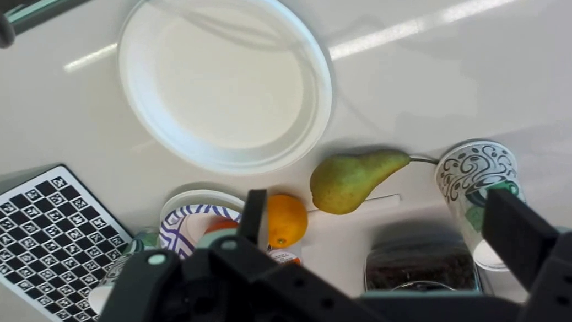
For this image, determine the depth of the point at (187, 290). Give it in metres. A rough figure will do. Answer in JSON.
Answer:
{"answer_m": 0.11}
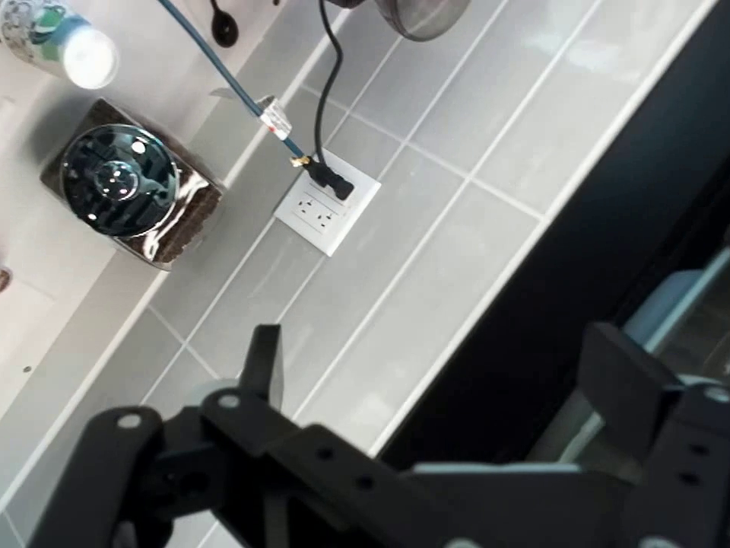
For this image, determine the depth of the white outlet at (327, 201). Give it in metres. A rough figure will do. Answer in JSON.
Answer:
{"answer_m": 0.75}
